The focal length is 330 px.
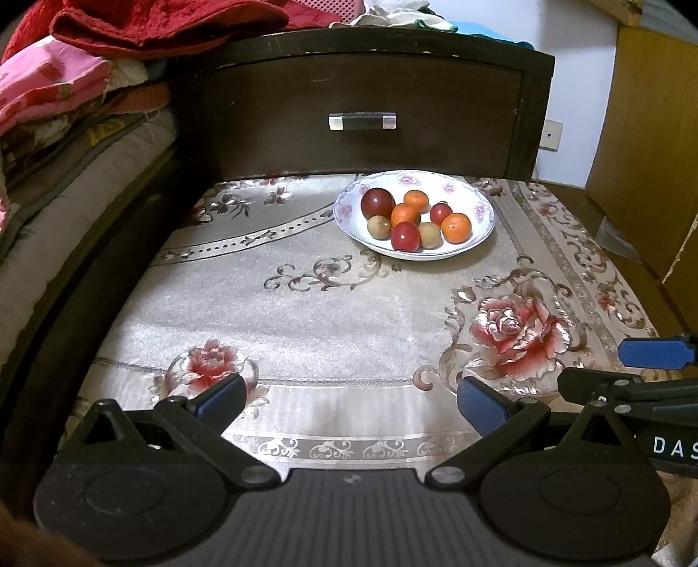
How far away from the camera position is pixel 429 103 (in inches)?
14.72

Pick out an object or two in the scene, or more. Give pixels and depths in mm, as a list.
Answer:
- white bowl [484, 218]: 338 mm
- dark wooden drawer [371, 87]: 364 mm

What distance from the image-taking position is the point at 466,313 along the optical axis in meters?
0.281

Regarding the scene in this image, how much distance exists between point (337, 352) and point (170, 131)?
419mm

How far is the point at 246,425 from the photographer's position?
0.701ft

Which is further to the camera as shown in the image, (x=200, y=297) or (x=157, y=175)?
(x=157, y=175)

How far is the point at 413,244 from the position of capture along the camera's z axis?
1.030 ft

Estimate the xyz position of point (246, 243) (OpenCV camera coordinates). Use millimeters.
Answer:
(-124, -69, 366)

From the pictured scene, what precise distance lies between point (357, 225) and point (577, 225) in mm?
318

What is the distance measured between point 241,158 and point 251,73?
5.45 inches

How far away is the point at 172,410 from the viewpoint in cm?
8.3

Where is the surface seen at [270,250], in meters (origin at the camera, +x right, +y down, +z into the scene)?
(-0.091, -0.058, 0.356)

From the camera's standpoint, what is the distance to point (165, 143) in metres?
0.384

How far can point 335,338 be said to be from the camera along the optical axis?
0.884 feet

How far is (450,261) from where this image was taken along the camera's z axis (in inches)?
13.01

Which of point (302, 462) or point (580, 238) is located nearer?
point (302, 462)

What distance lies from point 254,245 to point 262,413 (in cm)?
20.9
